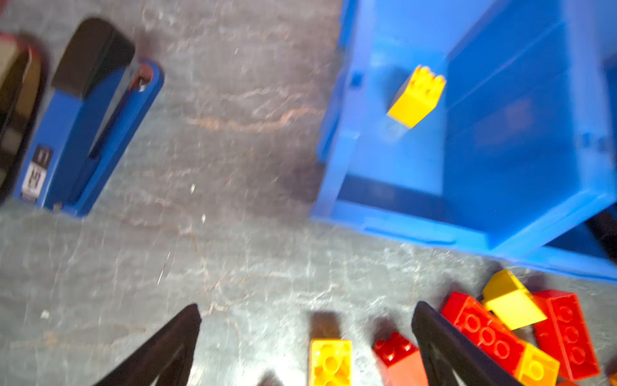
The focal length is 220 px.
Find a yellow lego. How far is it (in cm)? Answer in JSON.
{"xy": [418, 95], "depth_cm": 20.6}
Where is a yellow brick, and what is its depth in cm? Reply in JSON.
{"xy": [331, 353], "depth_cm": 17.6}
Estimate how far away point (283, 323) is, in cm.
19.4
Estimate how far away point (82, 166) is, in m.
0.179
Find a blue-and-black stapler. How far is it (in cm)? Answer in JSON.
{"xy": [106, 85], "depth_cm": 17.6}
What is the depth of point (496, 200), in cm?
17.1
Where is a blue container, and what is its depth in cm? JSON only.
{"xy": [498, 174], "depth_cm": 17.3}
